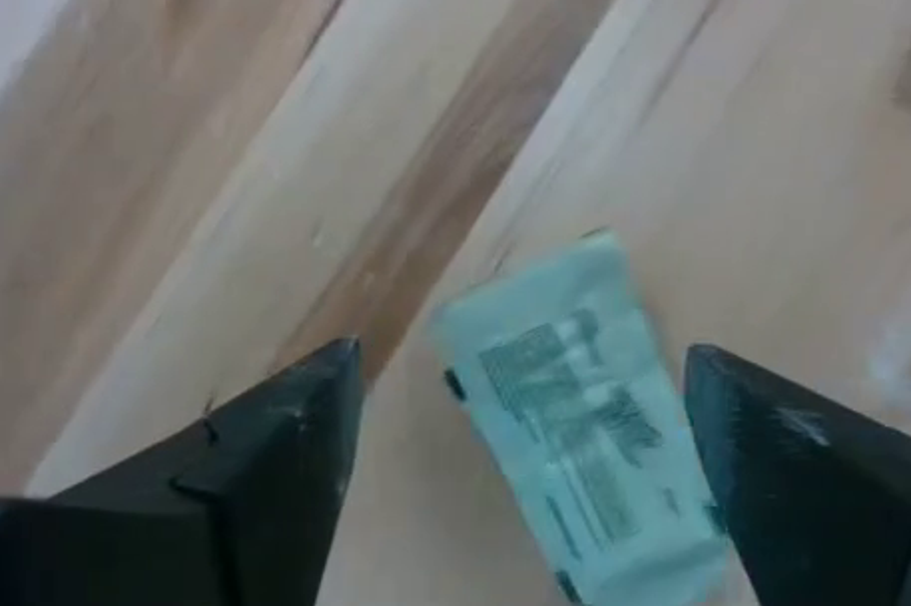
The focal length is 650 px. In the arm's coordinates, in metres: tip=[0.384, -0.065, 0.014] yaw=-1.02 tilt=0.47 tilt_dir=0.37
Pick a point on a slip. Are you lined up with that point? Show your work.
Slip: at (587, 423)
Spot straight below the gripper: (525, 376)
Gap right in the picture ≈ 0.012 m
Gap up in the picture ≈ -0.009 m
Picture right, in the arm's axes = (cos(yaw), sin(yaw)) = (cos(-1.02), sin(-1.02)) = (0.523, -0.852)
Picture up, in the arm's axes = (-sin(yaw), cos(yaw)) = (0.852, 0.523)
Move = gap right × picture right + gap up × picture up = 0.012 × (0.523, -0.852) + (-0.009) × (0.852, 0.523) = (-0.001, -0.015) m
New position = tip + move = (0.384, -0.065) + (-0.001, -0.015) = (0.383, -0.080) m
Length of the move = √((-0.001)² + (-0.015)²) = 0.015 m
Lined up (within 0.02 m)? 0.015 < 0.02, so yes
